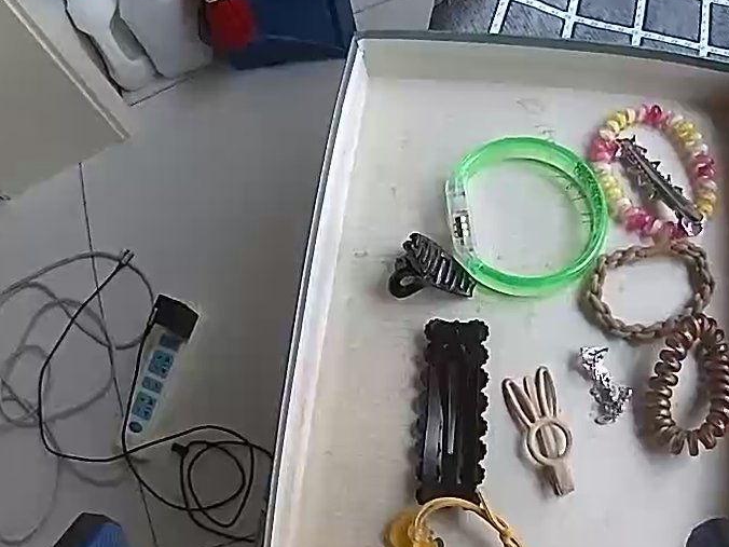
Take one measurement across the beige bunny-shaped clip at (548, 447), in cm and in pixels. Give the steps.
True size ~ 5.5 cm
Opposite edges: (524, 376), (564, 495)
Apparent size = sqrt((564 - 524)**2 + (495 - 376)**2) = 126 px
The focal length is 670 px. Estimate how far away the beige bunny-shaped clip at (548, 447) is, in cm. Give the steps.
Distance = focal length * true size / apparent size = 670 * 5.5 / 126 = 29.2 cm
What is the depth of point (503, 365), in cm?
29.4
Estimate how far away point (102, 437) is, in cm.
90.3
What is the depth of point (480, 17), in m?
0.346
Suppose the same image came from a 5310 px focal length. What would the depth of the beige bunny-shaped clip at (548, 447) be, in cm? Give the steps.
Distance = focal length * true size / apparent size = 5310 * 5.5 / 126 = 231.8 cm
